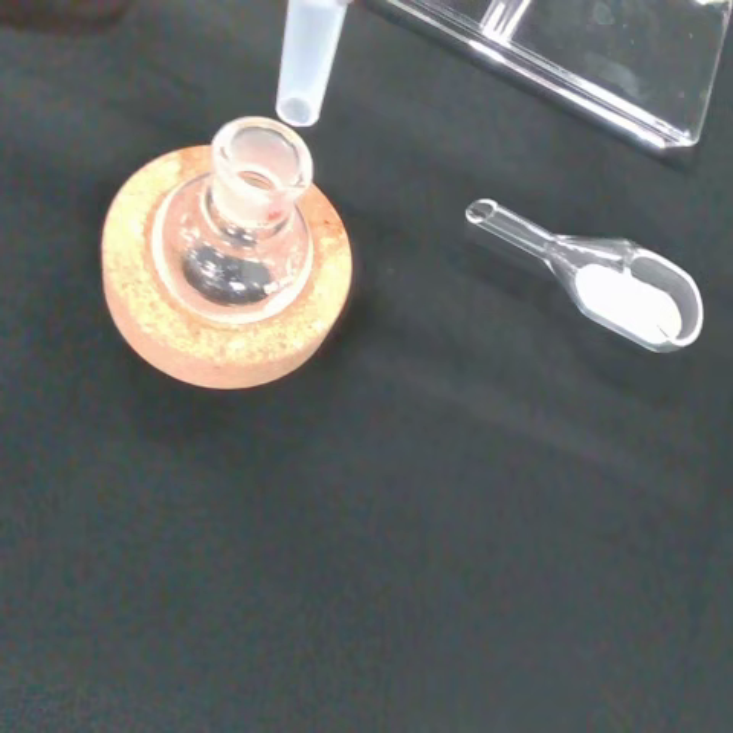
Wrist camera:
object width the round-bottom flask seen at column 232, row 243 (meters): 0.047
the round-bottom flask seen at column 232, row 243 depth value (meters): 0.286
